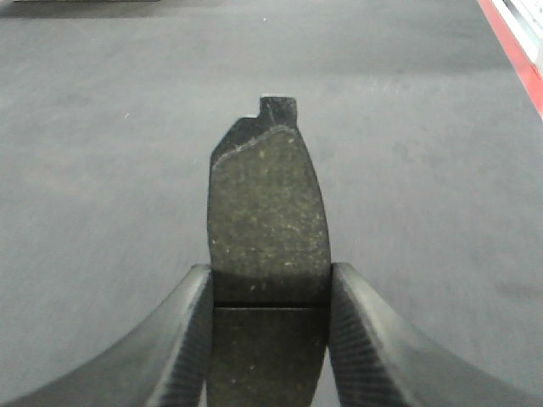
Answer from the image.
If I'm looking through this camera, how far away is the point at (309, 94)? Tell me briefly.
Its depth is about 62.5 centimetres.

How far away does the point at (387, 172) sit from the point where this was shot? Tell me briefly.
It's about 47.6 centimetres away.

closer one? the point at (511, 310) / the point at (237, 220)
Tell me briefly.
The point at (237, 220) is closest.

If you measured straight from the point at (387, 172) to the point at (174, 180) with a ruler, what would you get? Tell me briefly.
Straight line: 24.6 centimetres.

